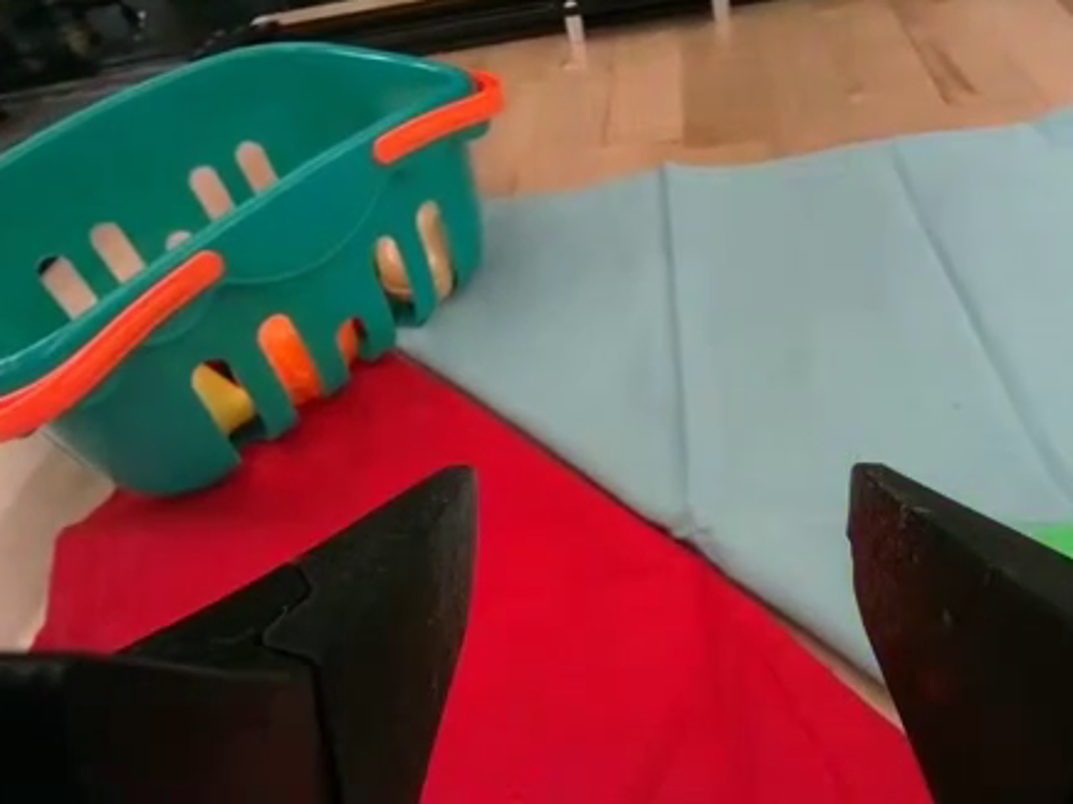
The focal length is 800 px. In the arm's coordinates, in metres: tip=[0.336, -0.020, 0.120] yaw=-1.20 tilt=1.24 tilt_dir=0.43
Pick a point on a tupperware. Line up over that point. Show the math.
Tupperware: at (166, 260)
Spot straight below the gripper: below the image
Error right in the image ≈ -0.147 m
Error up in the image ≈ 0.136 m
Image right, in the arm's axes = (cos(yaw), sin(yaw)) = (cos(-1.20), sin(-1.20)) = (0.362, -0.932)
Image up, in the arm's axes = (-sin(yaw), cos(yaw)) = (0.932, 0.362)
Move = error right · image right + error up · image up = -0.147 · (0.362, -0.932) + 0.136 · (0.932, 0.362) = (0.074, 0.186) m
New position = tip + move = (0.336, -0.020) + (0.074, 0.186) = (0.410, 0.166) m
Length of the move = √(0.074² + 0.186²) = 0.200 m
Already lined up (within 0.02 m)? 0.200 ≥ 0.02, so no
